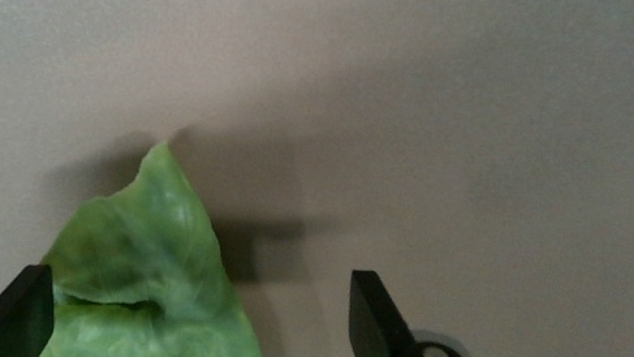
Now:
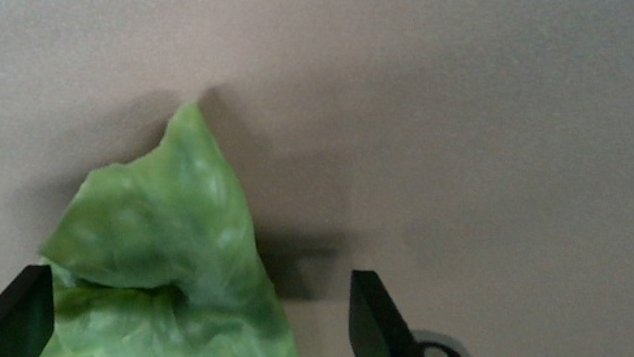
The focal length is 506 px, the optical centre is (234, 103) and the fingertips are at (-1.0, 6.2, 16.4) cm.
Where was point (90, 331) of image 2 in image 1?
[79, 343]
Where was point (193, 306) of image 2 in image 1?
[168, 319]
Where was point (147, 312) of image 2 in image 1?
[129, 324]
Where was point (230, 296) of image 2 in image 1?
[200, 309]
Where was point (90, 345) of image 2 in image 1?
out of view
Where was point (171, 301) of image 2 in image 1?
[150, 314]
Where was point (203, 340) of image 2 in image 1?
[179, 349]
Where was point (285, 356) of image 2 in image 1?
out of view
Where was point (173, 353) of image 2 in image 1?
out of view
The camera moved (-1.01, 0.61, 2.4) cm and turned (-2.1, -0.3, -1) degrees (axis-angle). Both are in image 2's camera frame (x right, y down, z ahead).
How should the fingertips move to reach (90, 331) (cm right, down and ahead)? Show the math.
In image 1: (79, 343)
Lens distortion: small
With the camera's turn undone = (79, 343) rotated by (2.1, 0.3, 1) degrees = (80, 318)
Shift in y = 318 - 331 = -13 px
Pixels from centre = 318 - 103 = 215 px
Depth = (focal length · move down - pixels from centre · move ahead) / shift = (506 · 0.61 - 215 · 2.4) / (-13) = (308.66 - 516) / (-13) = -207.34 / (-13) = 15.9 cm
Right of the camera = (x - centre x) · depth / focal length = (90 - 234) · 15.9 / 506 = -4.5 cm
Down from the camera = (y - centre y) · depth / focal length = (331 - 103) · 15.9 / 506 = 7.2 cm
Offset = (right, down, depth) - fingertips = (-4.5, 7.2, 15.9) - (-1.0, 6.2, 16.4) = (-3.5, 1.0, -0.5) cm
Between the fingers? maybe
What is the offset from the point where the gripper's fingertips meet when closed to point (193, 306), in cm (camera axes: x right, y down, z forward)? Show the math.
In image 1: (168, 319)
Lens distortion: small
With the camera's turn undone = (168, 319) rotated by (2.1, 0.3, 1) degrees = (168, 296)
Shift in x = 168 - 193 = -25 px
Pixels from centre = 168 - 234 = -66 px
Depth = (focal length · move right - pixels from centre · move ahead) / shift = (506 · (-1.01) - (-66) · 2.4) / (-25) = (-511.06 - (-158.4)) / (-25) = -352.66 / (-25) = 14.1 cm
Right of the camera = (x - centre x) · depth / focal length = (193 - 234) · 14.1 / 506 = -1.1 cm
Down from the camera = (y - centre y) · depth / focal length = (306 - 103) · 14.1 / 506 = 5.7 cm
Offset = (right, down, depth) - fingertips = (-1.1, 5.7, 14.1) - (-1.0, 6.2, 16.4) = (-0.1, -0.5, -2.3) cm
Between the fingers? yes
